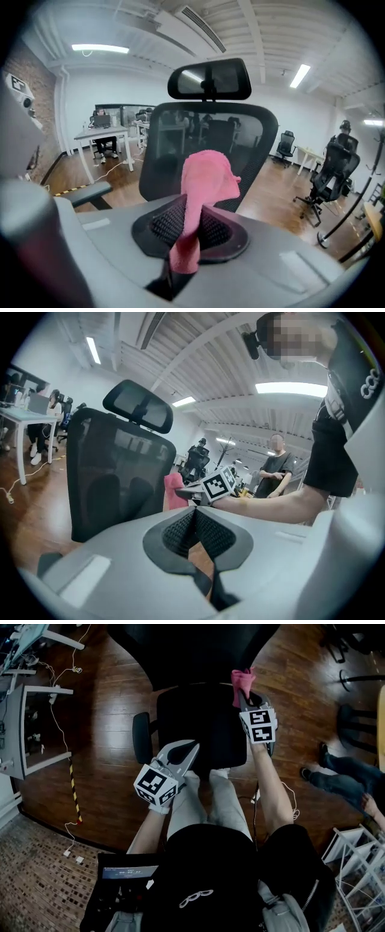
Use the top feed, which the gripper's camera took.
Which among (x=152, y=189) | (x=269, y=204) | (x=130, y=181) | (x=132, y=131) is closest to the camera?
(x=152, y=189)

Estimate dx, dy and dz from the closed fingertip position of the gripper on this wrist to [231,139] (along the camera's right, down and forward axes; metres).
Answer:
(0.110, -0.087, 0.129)

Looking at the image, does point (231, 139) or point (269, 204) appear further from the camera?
point (269, 204)

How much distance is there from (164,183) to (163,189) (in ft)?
0.082

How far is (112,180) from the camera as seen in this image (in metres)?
1.123

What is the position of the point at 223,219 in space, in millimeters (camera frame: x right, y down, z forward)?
(24, 56, 62)

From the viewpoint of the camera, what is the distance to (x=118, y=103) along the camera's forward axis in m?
2.250

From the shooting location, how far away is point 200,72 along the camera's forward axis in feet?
0.895

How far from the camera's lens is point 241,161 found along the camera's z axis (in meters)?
0.216

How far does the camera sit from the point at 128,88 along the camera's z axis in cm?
227.0

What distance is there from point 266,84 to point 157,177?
161.46 inches

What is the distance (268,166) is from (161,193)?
2.773m

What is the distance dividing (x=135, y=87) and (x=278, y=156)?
546.5 centimetres

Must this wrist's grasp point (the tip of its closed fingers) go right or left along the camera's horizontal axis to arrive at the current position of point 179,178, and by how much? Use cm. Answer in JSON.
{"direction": "left", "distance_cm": 4.0}

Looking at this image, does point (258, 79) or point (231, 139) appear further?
point (258, 79)

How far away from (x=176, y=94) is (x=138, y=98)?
3.400m

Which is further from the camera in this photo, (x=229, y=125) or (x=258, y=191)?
(x=258, y=191)

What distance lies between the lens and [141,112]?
8.187ft

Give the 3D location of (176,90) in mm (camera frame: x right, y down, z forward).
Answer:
(-71, -269, 348)

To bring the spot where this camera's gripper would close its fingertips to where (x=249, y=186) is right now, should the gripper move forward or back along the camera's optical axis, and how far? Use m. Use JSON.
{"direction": "forward", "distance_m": 0.098}

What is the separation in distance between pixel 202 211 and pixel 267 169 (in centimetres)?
260.7

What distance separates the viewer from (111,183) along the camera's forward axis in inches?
41.65

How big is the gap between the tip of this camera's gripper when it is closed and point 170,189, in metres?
0.232

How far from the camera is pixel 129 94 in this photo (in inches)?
93.83

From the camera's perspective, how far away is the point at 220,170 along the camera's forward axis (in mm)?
105

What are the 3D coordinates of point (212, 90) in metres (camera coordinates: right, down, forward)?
(0.067, -0.222, 0.287)

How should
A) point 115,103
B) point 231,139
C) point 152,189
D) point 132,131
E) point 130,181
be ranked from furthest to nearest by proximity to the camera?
1. point 132,131
2. point 115,103
3. point 130,181
4. point 152,189
5. point 231,139
